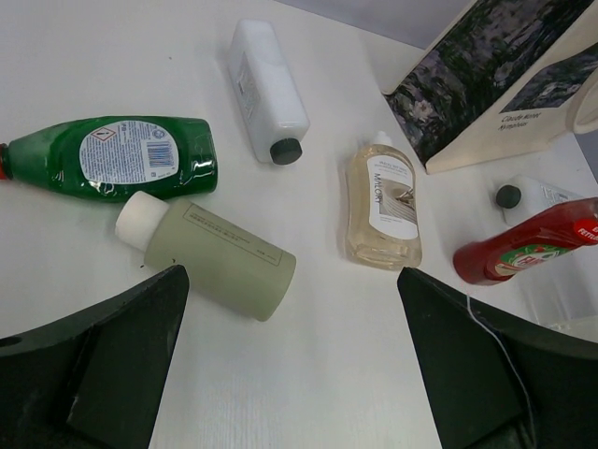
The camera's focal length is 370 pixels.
The surface at column 476, row 312 or the surface at column 414, row 302, farther from camera?
Answer: The surface at column 414, row 302.
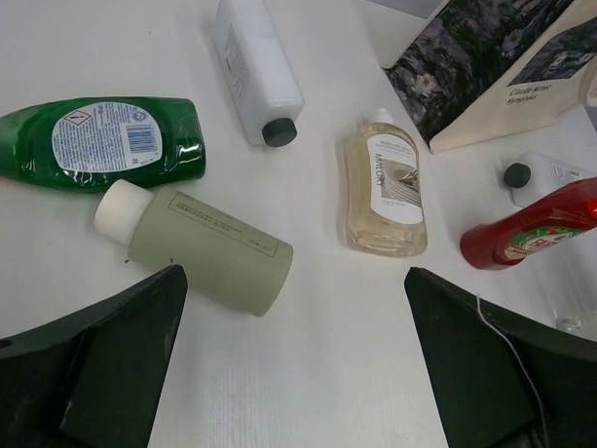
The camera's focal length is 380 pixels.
The surface at column 288, row 175 or the surface at column 209, row 315, farther from camera?
Answer: The surface at column 288, row 175.
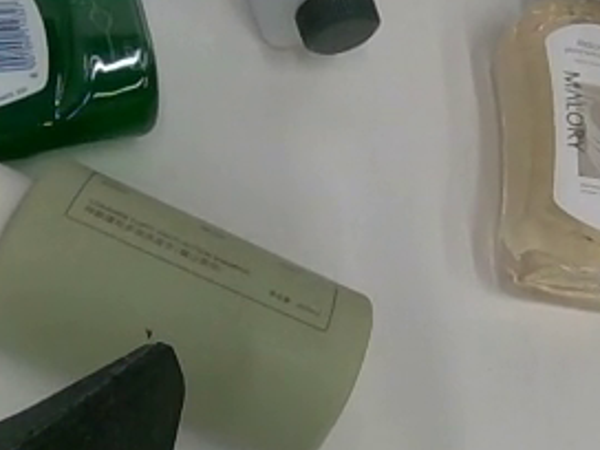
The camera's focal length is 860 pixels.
The surface at column 426, row 3 or the surface at column 135, row 82, farther from camera?
Answer: The surface at column 426, row 3.
